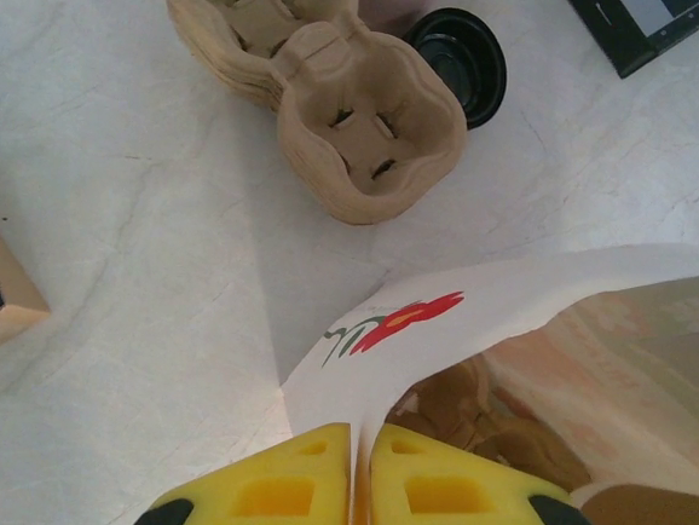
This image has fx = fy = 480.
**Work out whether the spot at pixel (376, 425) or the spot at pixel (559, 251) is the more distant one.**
The spot at pixel (559, 251) is farther.

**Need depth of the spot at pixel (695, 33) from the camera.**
19 in, roughly.

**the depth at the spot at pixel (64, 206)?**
About 13 in.

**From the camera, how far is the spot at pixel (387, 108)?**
Somewhere near 13 in.

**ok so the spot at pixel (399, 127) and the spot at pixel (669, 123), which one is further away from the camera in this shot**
The spot at pixel (669, 123) is more distant.

